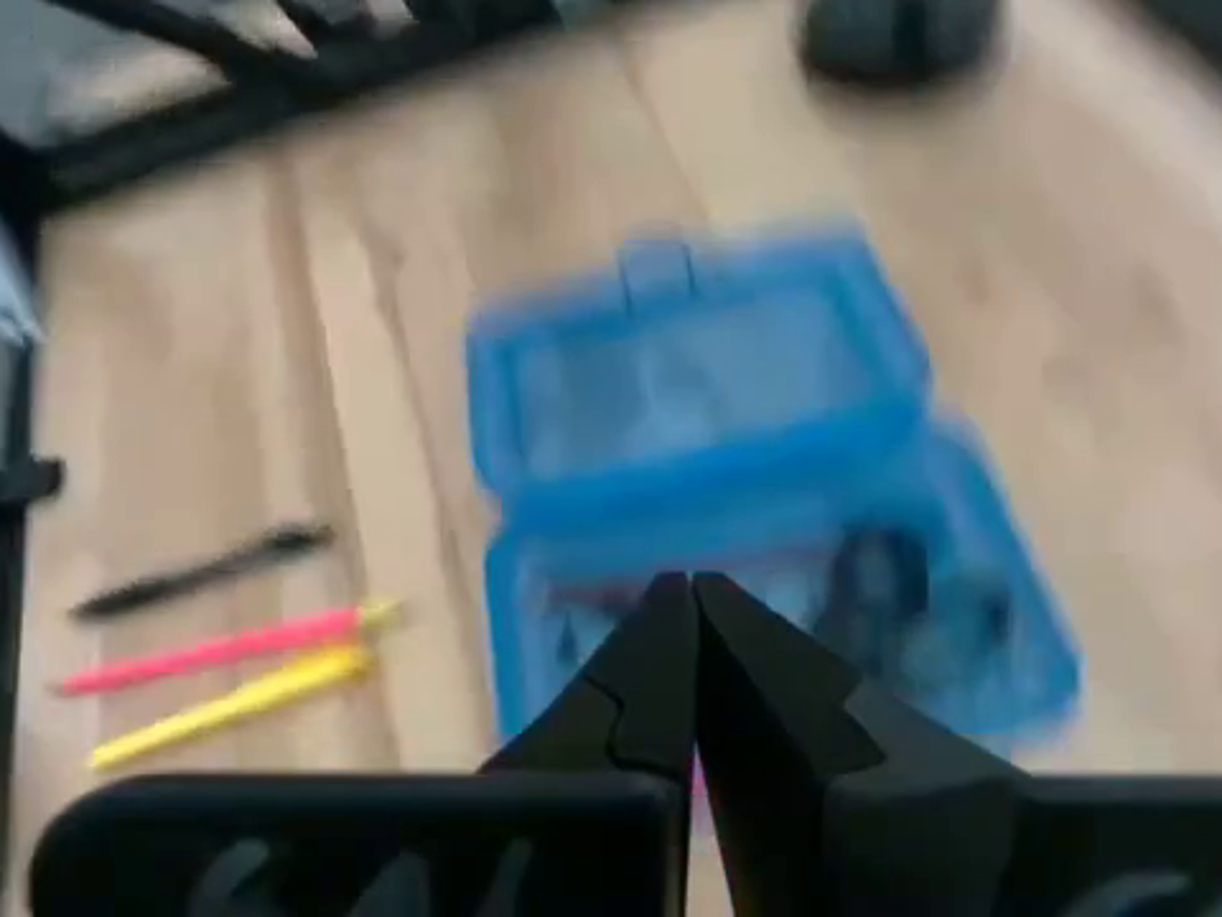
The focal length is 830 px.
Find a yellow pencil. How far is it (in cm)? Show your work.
Location: (334, 663)
Opposite edges: (89, 764), (367, 650)
Size in pixels = sqrt((367 - 89)^2 + (764 - 650)^2) = 300 px
Real size: about 13.6 cm
Depth = focal length * real size / size in pixels = 830 * 13.6 / 300 = 37.6 cm
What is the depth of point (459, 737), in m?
0.357
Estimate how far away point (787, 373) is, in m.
0.419
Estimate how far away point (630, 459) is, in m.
0.409
